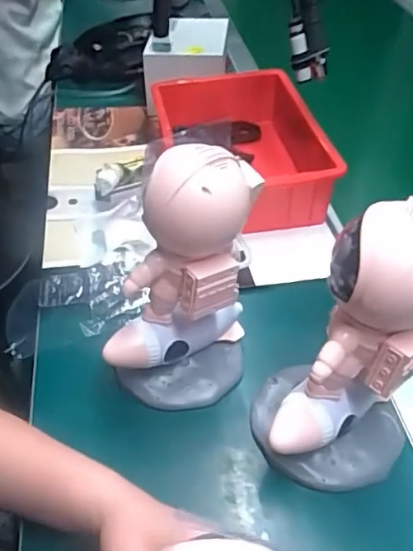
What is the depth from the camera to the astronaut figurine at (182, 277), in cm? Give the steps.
Edge pixels: (195, 143), (167, 410)
Physical size across the view ≈ 23.2 cm
Size in pixels = √((195 - 167)² + (410 - 143)²) = 268 px
Focal length ≈ 520 px
Depth = focal length · physical size / size in pixels = 520 · 23.2 / 268 = 45.0 cm
